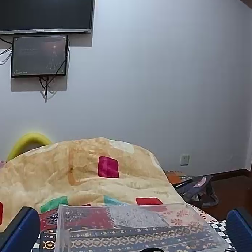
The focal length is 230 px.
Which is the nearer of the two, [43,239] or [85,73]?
[43,239]

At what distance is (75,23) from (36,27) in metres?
0.272

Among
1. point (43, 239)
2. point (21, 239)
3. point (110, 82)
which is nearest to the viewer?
point (21, 239)

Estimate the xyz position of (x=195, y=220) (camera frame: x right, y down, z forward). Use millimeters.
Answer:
(131, 176, 381)

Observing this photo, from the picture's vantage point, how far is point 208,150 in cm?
206.0

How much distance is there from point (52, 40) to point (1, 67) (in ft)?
1.361

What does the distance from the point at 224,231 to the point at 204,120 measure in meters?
1.644

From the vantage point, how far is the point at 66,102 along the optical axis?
159.5cm

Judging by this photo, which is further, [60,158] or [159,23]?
[159,23]

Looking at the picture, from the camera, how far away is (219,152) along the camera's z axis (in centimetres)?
211.1

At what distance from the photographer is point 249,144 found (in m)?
2.223

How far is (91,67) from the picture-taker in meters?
1.604

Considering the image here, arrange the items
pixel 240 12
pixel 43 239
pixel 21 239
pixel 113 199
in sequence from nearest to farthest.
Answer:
pixel 21 239
pixel 43 239
pixel 113 199
pixel 240 12

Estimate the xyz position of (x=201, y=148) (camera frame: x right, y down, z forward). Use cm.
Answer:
(71.5, 20.5, 203.0)

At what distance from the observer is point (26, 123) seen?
5.013 feet

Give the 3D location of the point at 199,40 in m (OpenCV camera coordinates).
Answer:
(0.642, -0.774, 1.829)

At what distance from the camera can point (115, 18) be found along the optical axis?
5.205 ft

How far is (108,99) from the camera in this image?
5.536 feet

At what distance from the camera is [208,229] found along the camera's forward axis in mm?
337

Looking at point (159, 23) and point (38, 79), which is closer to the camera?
point (38, 79)

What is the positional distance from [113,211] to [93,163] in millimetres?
455

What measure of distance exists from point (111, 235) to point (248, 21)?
8.114ft

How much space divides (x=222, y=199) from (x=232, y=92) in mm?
1035
